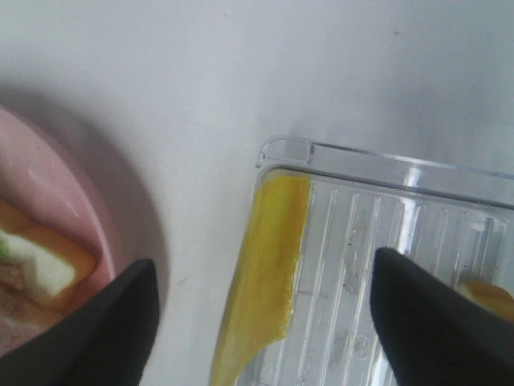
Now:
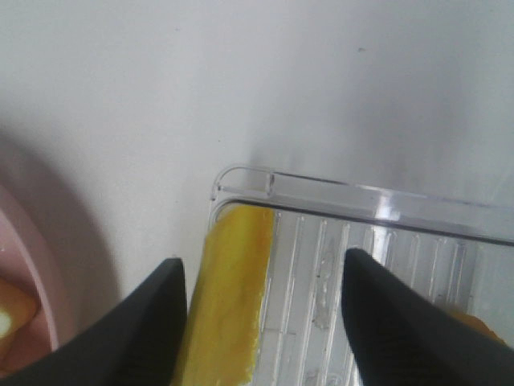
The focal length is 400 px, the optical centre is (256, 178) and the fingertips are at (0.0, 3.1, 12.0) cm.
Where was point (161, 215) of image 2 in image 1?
[207, 183]
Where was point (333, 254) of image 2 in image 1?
[364, 224]
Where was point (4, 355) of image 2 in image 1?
[66, 303]
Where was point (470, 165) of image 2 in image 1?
[498, 142]
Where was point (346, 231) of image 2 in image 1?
[377, 203]
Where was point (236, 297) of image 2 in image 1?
[274, 259]
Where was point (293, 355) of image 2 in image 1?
[324, 316]
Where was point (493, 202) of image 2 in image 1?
out of view
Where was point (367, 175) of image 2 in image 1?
[400, 148]
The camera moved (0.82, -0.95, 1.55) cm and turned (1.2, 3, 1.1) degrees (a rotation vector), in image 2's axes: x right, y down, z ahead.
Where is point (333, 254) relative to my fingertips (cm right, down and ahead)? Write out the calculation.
In image 1: (364, 224)
Lens distortion: small
With the camera's turn undone = (364, 224) rotated by (-1.2, -3, -1.1) degrees = (343, 230)
Parallax in y = 230 - 254 = -24 px
Pixels from centre = 230 - 178 = 52 px
Depth = (focal length * move down - pixels from centre * move ahead) / parallax = (400 * (-0.95) - 52 * 1.55) / (-24) = (-380 - 80.6) / (-24) = -460.6 / (-24) = 19.2 cm
Right of the camera = (x - centre x) * depth / focal length = (333 - 256) * 19.2 / 400 = 3.7 cm
Down from the camera = (y - centre y) * depth / focal length = (254 - 178) * 19.2 / 400 = 3.6 cm
Offset = (right, down, depth) - fingertips = (3.7, 3.6, 19.2) - (0.0, 3.1, 12.0) = (3.7, 0.5, 7.2) cm
Between the fingers? no
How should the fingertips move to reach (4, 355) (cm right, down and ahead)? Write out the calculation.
In image 1: (66, 303)
Lens distortion: small
With the camera's turn undone = (66, 303) rotated by (-1.2, -3, -1.1) degrees = (41, 320)
Parallax in x = 41 - 4 = 37 px
Pixels from centre = 41 - 256 = -215 px
Depth = (focal length * move right - pixels from centre * move ahead) / parallax = (400 * 0.82 - (-215) * 1.55) / 37 = (328 - (-333.25)) / 37 = 661.25 / 37 = 17.9 cm
Right of the camera = (x - centre x) * depth / focal length = (4 - 256) * 17.9 / 400 = -11.3 cm
Down from the camera = (y - centre y) * depth / focal length = (355 - 178) * 17.9 / 400 = 7.9 cm
Offset = (right, down, depth) - fingertips = (-11.3, 7.9, 17.9) - (0.0, 3.1, 12.0) = (-11.3, 4.8, 5.9) cm
Between the fingers? no
